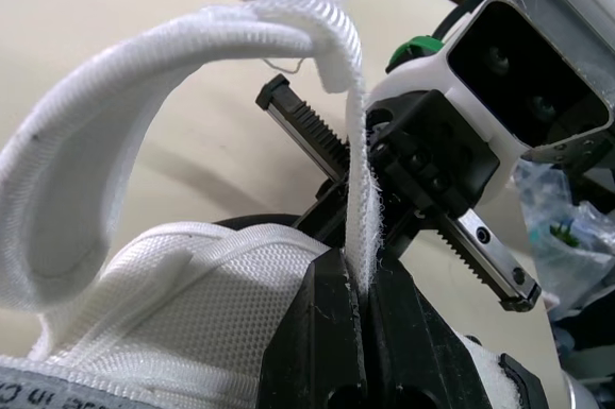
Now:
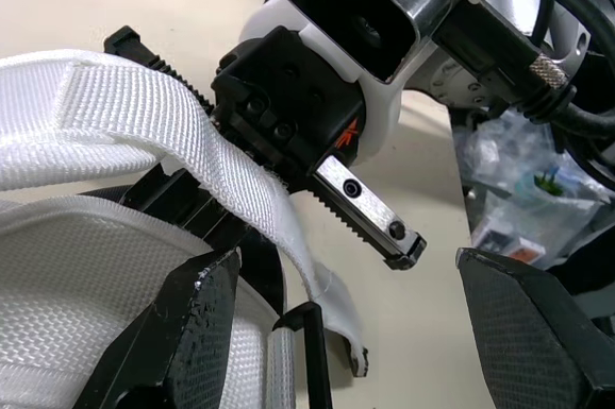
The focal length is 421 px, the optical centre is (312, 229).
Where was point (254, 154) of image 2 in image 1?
[400, 197]
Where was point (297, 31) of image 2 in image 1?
[444, 93]
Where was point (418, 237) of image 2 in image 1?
[535, 284]
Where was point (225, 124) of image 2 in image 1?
[379, 170]
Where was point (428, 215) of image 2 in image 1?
hidden
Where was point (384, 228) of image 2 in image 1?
[509, 274]
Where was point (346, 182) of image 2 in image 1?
[478, 229]
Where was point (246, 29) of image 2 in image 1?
[383, 83]
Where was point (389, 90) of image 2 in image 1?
[521, 151]
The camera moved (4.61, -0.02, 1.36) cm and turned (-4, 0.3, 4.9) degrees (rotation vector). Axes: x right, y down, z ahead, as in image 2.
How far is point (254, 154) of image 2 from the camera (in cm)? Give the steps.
Match in image 1: (400, 197)
Lens distortion: small
With the camera's turn undone = (400, 197) rotated by (4, -0.3, -4.9) degrees = (394, 160)
Shift in x = 394 - 254 = 140 px
Pixels from centre = 394 - 312 = 82 px
Depth = (focal length * move right - pixels from centre * move ahead) / shift = (421 * 4.61 - 82 * 1.36) / 140 = (1940.81 - 111.52) / 140 = 1829.29 / 140 = 13.1 cm
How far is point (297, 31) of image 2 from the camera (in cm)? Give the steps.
Match in image 1: (444, 93)
Lens distortion: small
With the camera's turn undone = (444, 93) rotated by (4, -0.3, -4.9) degrees = (431, 49)
Shift in x = 431 - 297 = 134 px
Pixels from centre = 431 - 312 = 119 px
Depth = (focal length * move right - pixels from centre * move ahead) / shift = (421 * 4.61 - 119 * 1.36) / 134 = (1940.81 - 161.84) / 134 = 1778.97 / 134 = 13.3 cm
